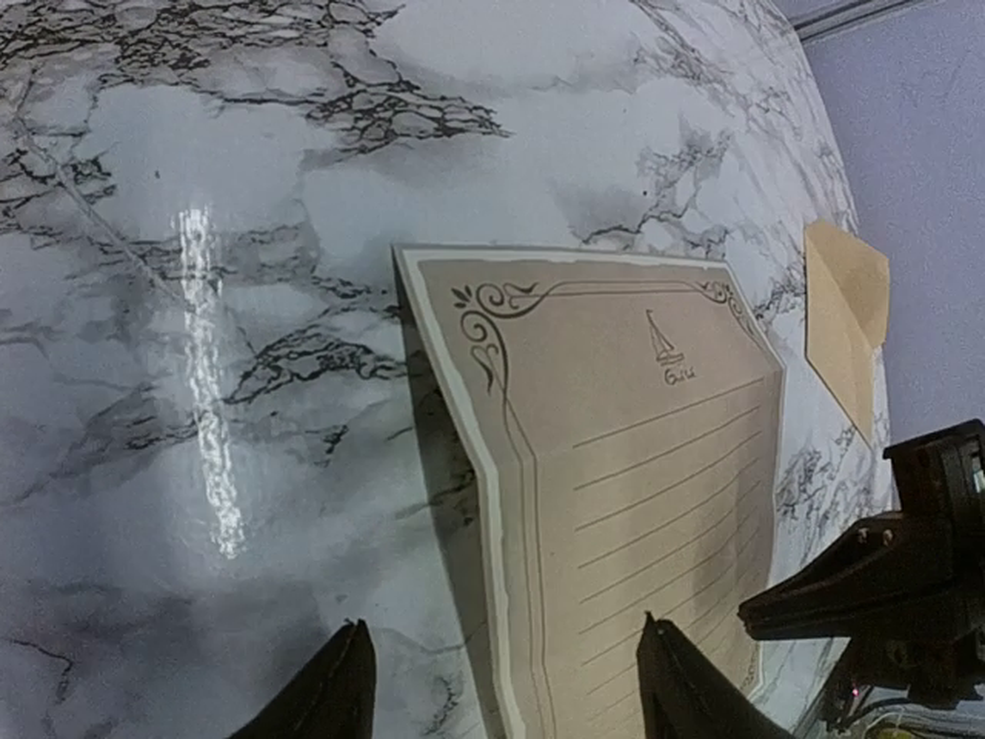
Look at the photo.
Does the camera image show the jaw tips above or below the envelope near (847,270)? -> Below
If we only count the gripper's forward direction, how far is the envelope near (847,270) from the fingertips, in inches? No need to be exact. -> 13 inches
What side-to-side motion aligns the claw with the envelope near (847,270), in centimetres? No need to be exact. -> Right 30 centimetres
